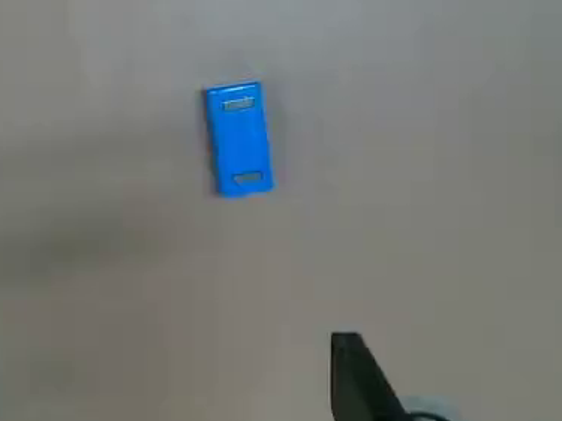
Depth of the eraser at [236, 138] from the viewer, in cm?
Roughly 56.2 centimeters
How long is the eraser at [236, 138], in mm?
Roughly 111 millimeters
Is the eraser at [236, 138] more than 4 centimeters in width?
Yep
